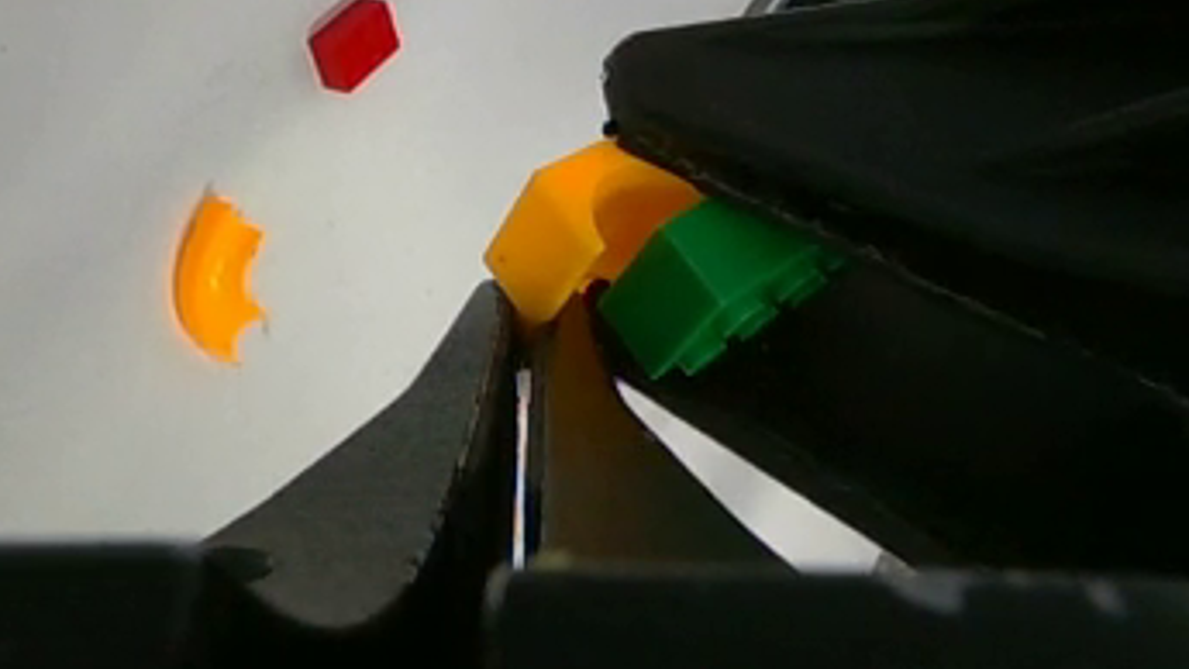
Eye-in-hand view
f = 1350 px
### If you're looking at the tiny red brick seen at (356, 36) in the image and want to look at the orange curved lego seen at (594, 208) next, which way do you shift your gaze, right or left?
Right

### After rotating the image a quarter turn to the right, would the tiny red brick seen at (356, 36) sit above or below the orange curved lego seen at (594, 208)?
Above

